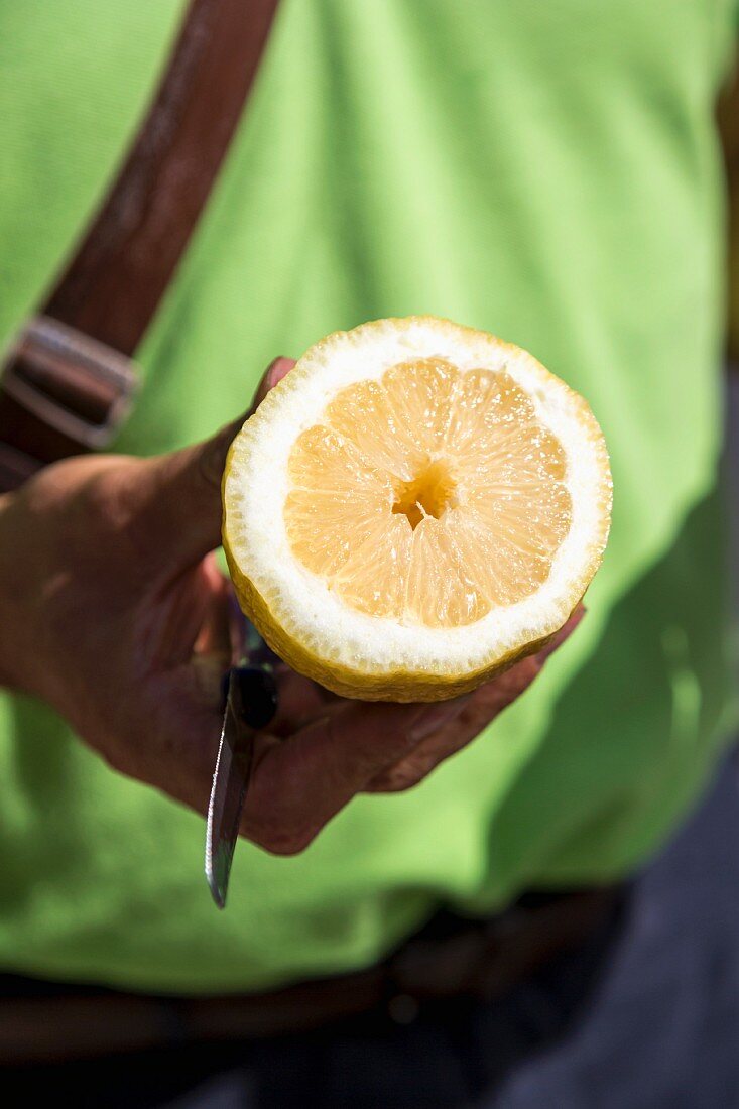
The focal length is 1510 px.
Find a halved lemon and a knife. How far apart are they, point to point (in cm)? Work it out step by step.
Halved lemon: pixel (412, 509), depth ≈ 36.4 cm
Knife: pixel (236, 763), depth ≈ 35.9 cm
Offset across the image ≈ 7.4 cm
Depth offset = 36.4 − 35.9 = 0.5 cm
Distance = √(offset across the image² + depth offset²) = √(7.4² + 0.5²) = 7.4 cm
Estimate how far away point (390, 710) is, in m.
0.361
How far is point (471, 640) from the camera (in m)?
0.348
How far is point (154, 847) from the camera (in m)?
0.443
